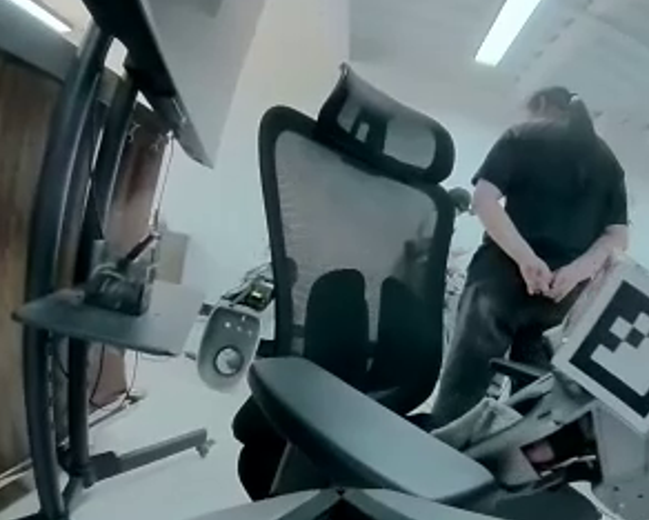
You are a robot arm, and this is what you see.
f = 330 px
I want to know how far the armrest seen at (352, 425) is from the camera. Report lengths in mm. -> 208 millimetres
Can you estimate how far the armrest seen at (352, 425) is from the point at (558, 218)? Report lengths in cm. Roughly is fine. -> 96 centimetres
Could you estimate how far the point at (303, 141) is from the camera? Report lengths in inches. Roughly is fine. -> 24 inches
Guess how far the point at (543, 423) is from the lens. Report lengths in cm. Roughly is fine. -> 16 centimetres
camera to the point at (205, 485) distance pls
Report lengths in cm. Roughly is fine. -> 80 centimetres
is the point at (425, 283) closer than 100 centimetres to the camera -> yes
